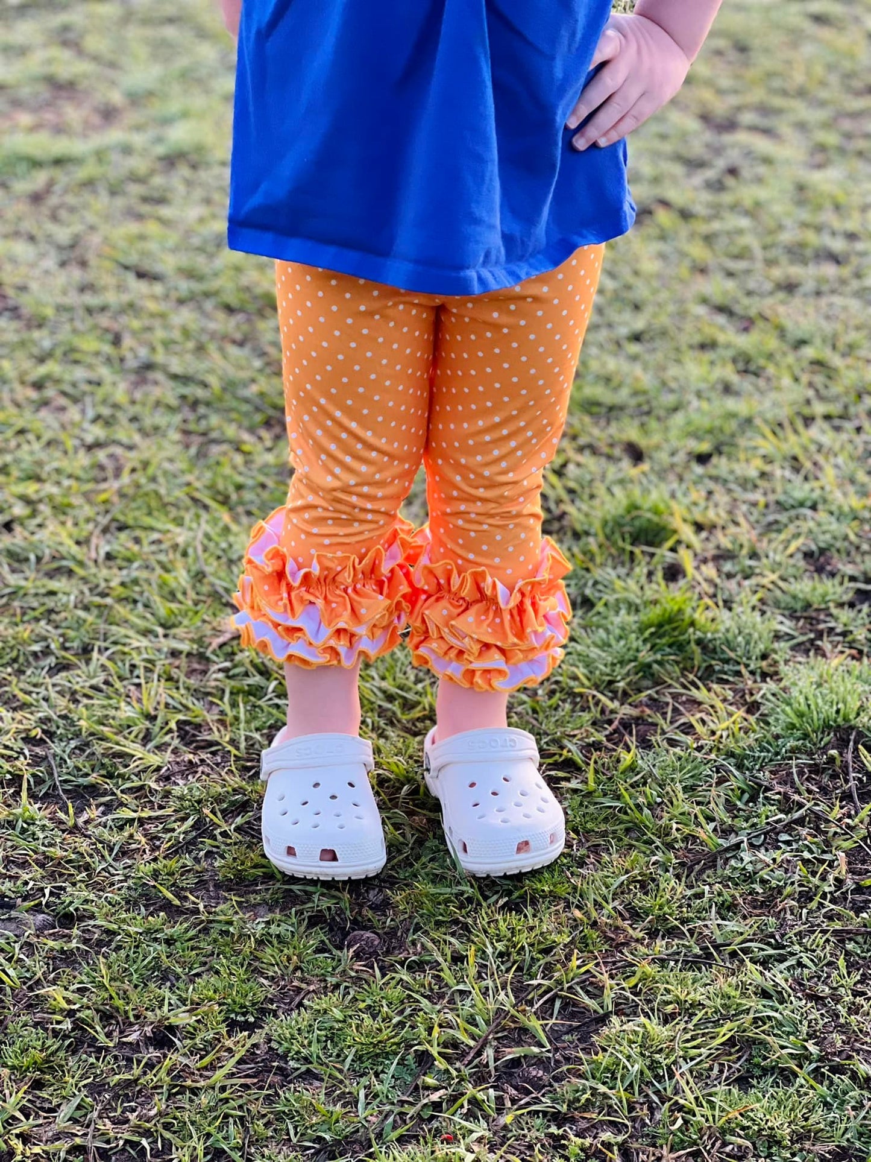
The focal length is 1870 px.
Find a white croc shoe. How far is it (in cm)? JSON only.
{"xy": [493, 801], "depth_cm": 122.9}
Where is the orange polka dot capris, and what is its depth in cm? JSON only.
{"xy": [374, 454], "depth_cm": 116.0}
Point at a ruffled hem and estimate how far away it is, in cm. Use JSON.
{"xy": [322, 599], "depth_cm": 119.3}
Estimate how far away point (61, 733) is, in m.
1.333
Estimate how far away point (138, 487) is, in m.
1.583
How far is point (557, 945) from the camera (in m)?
1.186
